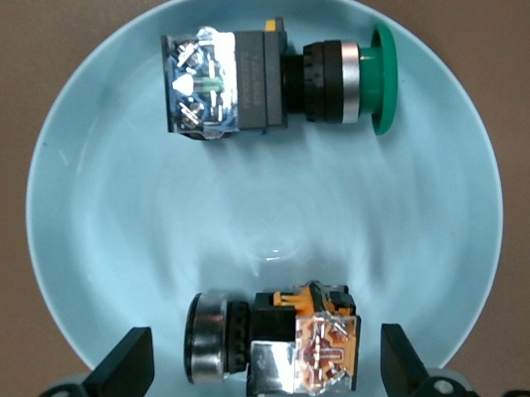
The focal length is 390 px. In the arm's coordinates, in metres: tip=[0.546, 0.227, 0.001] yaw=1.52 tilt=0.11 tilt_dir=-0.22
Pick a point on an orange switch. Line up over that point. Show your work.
Orange switch: pixel (275, 344)
Spot straight below the gripper: (269, 333)
Error right in the picture ≈ 0.004 m
Error up in the picture ≈ 0.005 m (measured parallel to the ground, though from here the point appears below the landing spot)
Picture right, in the arm's axes = (cos(yaw), sin(yaw)) = (cos(1.52), sin(1.52)) = (0.051, 0.999)
Picture up, in the arm's axes = (-sin(yaw), cos(yaw)) = (-0.999, 0.051)
Move = error right × picture right + error up × picture up = 0.004 × (0.051, 0.999) + 0.005 × (-0.999, 0.051) = (-0.005, 0.004) m
New position = tip + move = (0.546, 0.227) + (-0.005, 0.004) = (0.541, 0.231) m
Distance to move = √((-0.005)² + 0.004²) = 0.006 m
Lined up to begin with (within 0.02 m)? 0.006 < 0.02, so yes
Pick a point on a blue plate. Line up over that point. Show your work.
Blue plate: pixel (91, 203)
Spot straight below the gripper: (269, 333)
Error right in the picture ≈ -0.075 m
Error up in the picture ≈ 0.055 m
Picture right, in the arm's axes = (cos(yaw), sin(yaw)) = (cos(1.52), sin(1.52)) = (0.051, 0.999)
Picture up, in the arm's axes = (-sin(yaw), cos(yaw)) = (-0.999, 0.051)
Move = error right × picture right + error up × picture up = -0.075 × (0.051, 0.999) + 0.055 × (-0.999, 0.051) = (-0.059, -0.072) m
New position = tip + move = (0.546, 0.227) + (-0.059, -0.072) = (0.487, 0.155) m
Distance to move = √((-0.059)² + (-0.072)²) = 0.093 m
Lined up to begin with (within 0.02 m)? 0.093 ≥ 0.02, so no
